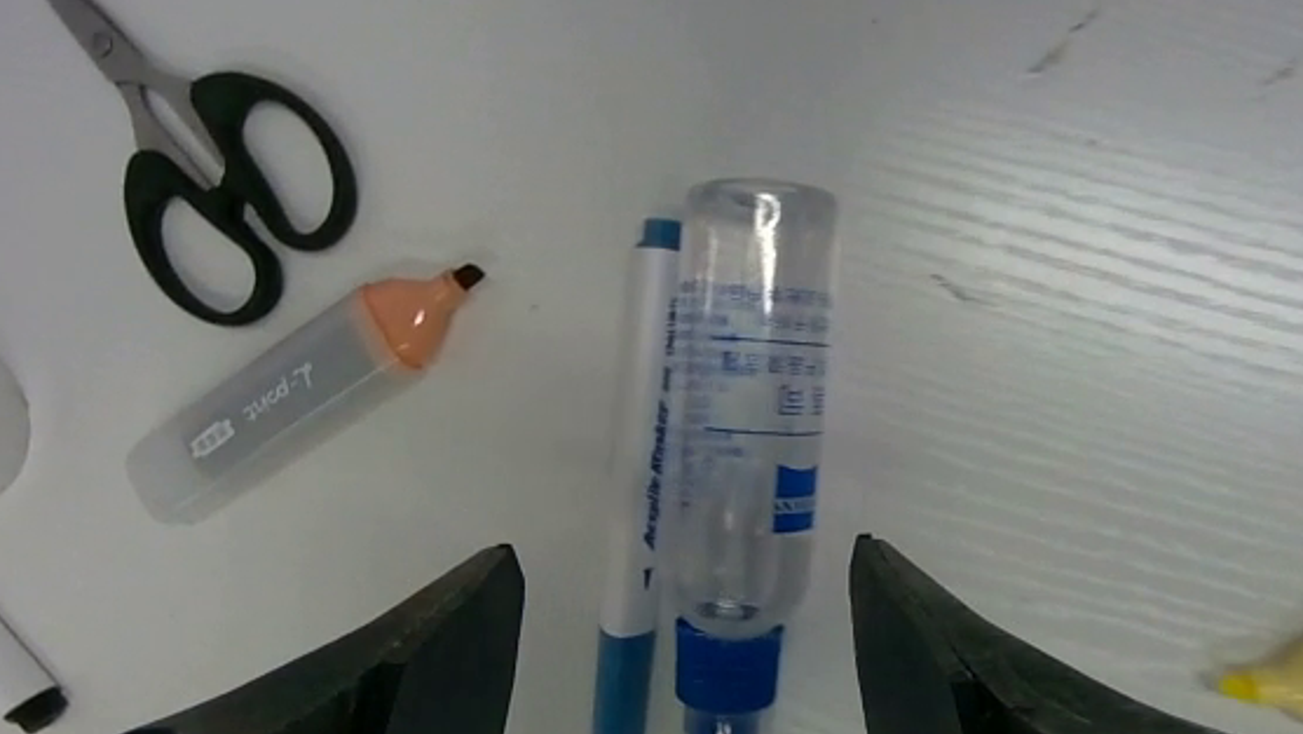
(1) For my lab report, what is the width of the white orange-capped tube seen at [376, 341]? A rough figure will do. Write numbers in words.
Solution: two centimetres
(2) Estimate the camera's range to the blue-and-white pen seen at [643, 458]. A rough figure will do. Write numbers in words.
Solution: twenty-one centimetres
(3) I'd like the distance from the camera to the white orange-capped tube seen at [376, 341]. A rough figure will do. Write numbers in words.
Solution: twenty-one centimetres
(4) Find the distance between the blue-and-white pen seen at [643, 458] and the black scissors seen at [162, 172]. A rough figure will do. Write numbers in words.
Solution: fourteen centimetres
